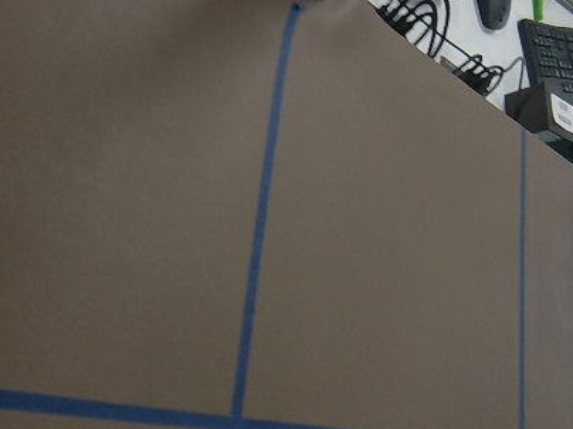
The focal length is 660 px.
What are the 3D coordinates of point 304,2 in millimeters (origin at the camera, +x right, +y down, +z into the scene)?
(16, -186, 576)

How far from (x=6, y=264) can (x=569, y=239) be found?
0.722 m

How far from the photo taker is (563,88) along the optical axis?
3.729ft

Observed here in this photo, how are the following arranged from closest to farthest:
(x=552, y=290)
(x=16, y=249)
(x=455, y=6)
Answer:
(x=16, y=249) → (x=552, y=290) → (x=455, y=6)

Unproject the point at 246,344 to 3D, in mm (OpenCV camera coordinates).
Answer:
(-29, 93, 472)

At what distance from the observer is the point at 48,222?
39.1cm

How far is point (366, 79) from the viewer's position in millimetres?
618

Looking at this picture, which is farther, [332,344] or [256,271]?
[332,344]

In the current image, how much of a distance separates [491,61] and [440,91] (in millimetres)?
343

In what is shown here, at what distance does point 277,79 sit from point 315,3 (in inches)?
3.86

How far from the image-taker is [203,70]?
0.488m

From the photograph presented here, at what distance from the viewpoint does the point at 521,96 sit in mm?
1004

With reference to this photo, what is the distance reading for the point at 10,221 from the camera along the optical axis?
37.7 cm

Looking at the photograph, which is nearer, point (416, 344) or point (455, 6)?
point (416, 344)

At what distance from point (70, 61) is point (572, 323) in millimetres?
688

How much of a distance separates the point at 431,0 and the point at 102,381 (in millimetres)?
707

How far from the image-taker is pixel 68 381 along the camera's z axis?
38.3 centimetres

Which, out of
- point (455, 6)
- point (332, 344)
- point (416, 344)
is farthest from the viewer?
point (455, 6)

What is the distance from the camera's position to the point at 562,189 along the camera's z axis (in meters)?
0.873

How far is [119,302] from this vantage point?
413 mm

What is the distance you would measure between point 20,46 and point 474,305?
49.2cm

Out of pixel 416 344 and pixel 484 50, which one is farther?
pixel 484 50

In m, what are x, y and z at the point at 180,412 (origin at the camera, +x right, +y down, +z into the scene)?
(-0.067, 0.127, 0.428)
